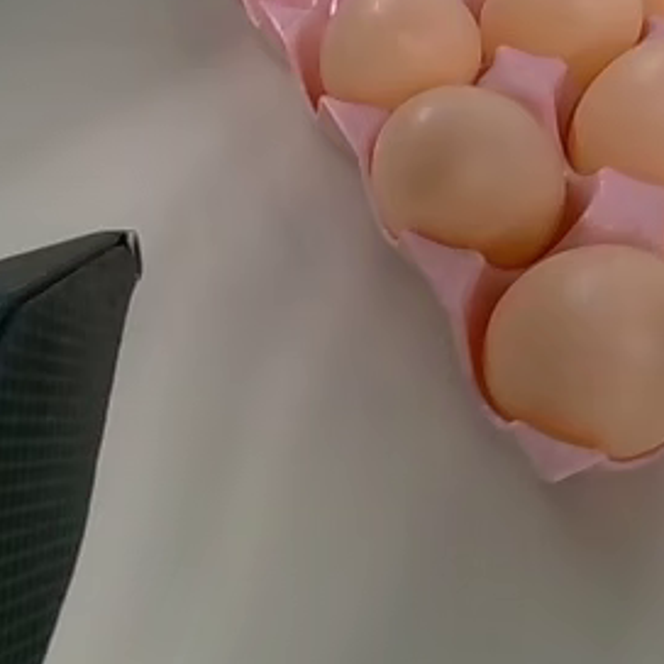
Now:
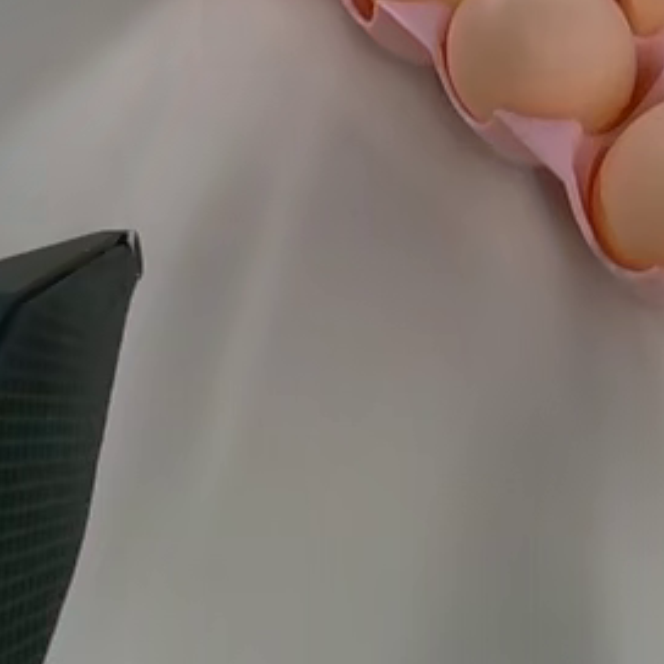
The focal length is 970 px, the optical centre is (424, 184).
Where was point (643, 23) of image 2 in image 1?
[582, 162]
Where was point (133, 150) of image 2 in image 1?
[70, 197]
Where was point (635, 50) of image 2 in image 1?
[566, 189]
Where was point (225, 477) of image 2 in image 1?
hidden
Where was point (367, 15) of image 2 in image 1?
[315, 110]
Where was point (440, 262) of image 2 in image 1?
[337, 366]
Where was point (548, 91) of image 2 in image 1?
[459, 217]
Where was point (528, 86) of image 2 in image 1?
[441, 209]
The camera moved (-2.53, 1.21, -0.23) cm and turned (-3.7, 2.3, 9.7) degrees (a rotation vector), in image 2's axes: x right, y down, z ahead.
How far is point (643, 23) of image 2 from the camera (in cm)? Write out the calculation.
In image 1: (582, 162)
Lens distortion: small
Corrected for the turn = (582, 162) rotated by (3.7, -2.3, -9.7) degrees = (532, 77)
Shift in x = 532 − 643 = -111 px
Pixels from centre = 532 − 424 = 108 px
Depth = (focal length × move right − pixels from centre × move ahead) / shift = (970 × (-2.53) − 108 × (-0.23)) / (-111) = (-2454.1 − (-24.84)) / (-111) = -2429.26 / (-111) = 21.9 cm
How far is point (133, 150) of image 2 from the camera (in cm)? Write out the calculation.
In image 1: (70, 197)
Lens distortion: small
Corrected for the turn = (70, 197) rotated by (3.7, -2.3, -9.7) degrees = (28, 198)
Shift in x = 28 − 133 = -105 px
Pixels from centre = 28 − 424 = -396 px
Depth = (focal length × move right − pixels from centre × move ahead) / shift = (970 × (-2.53) − (-396) × (-0.23)) / (-105) = (-2454.1 − 91.08) / (-105) = -2545.18 / (-105) = 24.2 cm
